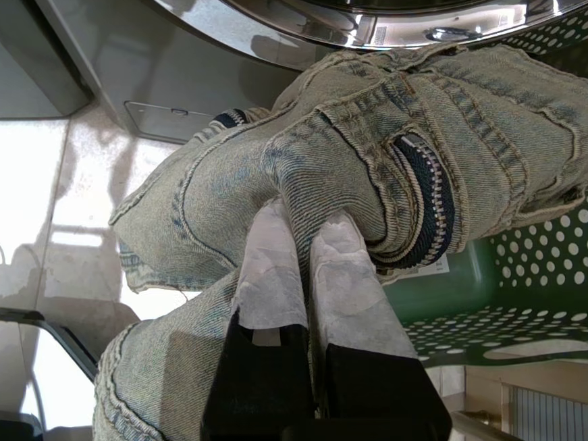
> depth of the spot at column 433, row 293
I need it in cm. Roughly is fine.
about 74 cm
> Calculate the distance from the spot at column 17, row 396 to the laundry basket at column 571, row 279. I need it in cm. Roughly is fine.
about 66 cm
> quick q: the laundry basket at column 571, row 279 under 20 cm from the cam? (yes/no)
no
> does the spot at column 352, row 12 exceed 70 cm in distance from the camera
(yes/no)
no
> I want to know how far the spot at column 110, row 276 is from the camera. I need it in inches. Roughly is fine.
about 27 in
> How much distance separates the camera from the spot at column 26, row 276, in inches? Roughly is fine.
about 26 in
